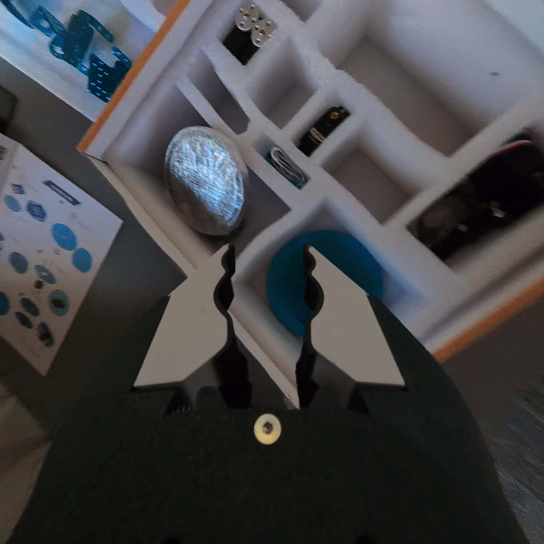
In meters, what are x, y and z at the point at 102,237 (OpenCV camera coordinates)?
(-0.235, -0.047, 0.316)

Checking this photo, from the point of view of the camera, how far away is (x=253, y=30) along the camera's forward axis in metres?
0.19

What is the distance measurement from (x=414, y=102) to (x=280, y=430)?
0.29m

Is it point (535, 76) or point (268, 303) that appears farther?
point (268, 303)

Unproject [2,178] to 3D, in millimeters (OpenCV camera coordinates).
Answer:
(-405, -141, 343)

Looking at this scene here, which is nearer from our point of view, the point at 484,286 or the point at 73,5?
the point at 484,286

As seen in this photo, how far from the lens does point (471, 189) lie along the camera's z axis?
0.657 ft

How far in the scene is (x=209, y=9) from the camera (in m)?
0.19

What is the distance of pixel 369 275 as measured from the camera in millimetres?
234

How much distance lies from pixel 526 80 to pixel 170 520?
276mm

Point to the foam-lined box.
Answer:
(320,206)

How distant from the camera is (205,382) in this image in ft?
0.22

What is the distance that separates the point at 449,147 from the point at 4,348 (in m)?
0.67

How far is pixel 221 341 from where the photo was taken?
0.243 feet

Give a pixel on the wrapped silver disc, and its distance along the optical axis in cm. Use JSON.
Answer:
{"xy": [206, 179], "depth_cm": 21.1}

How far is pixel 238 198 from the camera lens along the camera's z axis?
0.669ft

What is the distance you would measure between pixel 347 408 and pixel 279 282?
0.19m

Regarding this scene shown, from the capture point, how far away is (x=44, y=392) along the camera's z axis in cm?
36.0

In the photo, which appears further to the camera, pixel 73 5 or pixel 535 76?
pixel 73 5
